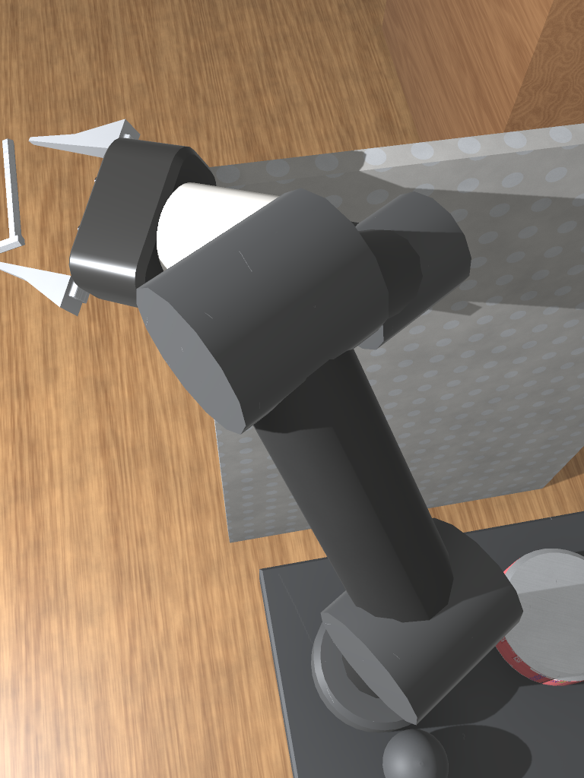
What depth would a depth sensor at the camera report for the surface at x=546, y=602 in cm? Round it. 51 cm
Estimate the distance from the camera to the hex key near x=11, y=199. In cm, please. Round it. 56 cm
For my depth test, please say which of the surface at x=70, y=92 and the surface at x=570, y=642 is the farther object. the surface at x=70, y=92
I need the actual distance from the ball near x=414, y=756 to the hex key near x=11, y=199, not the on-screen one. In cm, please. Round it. 45 cm
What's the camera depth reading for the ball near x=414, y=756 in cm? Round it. 46 cm
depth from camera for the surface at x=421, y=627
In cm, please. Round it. 34 cm
